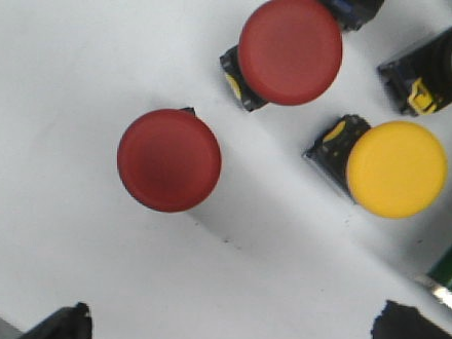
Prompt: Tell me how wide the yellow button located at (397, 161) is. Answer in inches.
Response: Approx. 1.5 inches

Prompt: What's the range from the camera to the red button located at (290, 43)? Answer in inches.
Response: Approx. 7.2 inches

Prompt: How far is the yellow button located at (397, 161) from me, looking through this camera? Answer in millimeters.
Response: Approx. 194 millimeters

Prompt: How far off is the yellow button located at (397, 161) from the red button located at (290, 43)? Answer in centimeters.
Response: Approx. 6.0 centimeters

